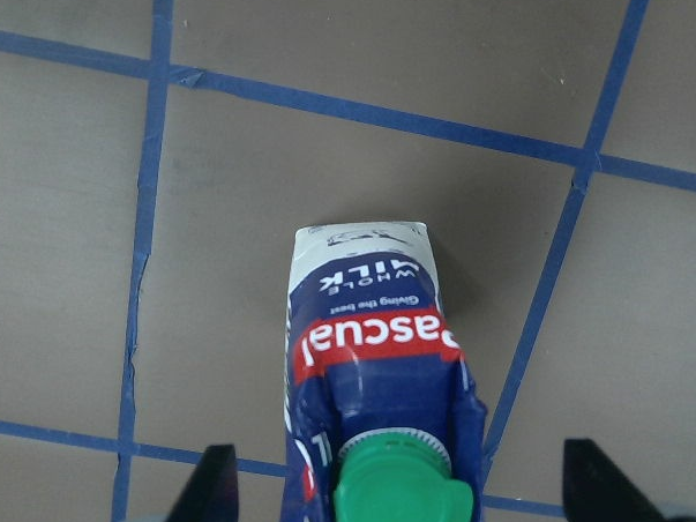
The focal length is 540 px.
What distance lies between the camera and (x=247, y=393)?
0.343 meters

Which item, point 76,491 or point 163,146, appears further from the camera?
point 76,491

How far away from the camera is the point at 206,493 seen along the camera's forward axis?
0.120 meters

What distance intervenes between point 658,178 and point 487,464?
21.1cm

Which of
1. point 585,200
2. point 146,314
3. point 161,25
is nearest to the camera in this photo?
point 161,25

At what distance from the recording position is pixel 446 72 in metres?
0.281

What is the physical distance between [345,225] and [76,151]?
15.2 cm

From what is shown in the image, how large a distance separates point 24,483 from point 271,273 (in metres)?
0.231

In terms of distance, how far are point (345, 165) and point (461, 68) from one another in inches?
3.12

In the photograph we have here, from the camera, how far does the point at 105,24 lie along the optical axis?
0.898ft

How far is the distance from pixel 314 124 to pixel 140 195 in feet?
0.347

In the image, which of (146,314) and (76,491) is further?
(76,491)

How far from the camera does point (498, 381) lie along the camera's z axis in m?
0.341

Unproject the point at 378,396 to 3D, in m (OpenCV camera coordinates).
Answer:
(0.008, 0.036, 0.144)

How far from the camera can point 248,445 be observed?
35.6 centimetres

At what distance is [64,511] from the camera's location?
373mm

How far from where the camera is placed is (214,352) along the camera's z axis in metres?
0.334

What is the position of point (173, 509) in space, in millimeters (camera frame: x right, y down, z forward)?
(-37, 53, 114)

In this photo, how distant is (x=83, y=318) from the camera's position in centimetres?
32.6

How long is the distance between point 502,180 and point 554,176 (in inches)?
1.15

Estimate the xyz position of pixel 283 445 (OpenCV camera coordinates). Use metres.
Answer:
(-0.043, 0.122, 0.356)

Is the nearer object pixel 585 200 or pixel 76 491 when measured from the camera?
pixel 585 200

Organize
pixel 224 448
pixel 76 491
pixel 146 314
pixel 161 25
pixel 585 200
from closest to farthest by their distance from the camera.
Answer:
pixel 224 448 < pixel 161 25 < pixel 585 200 < pixel 146 314 < pixel 76 491
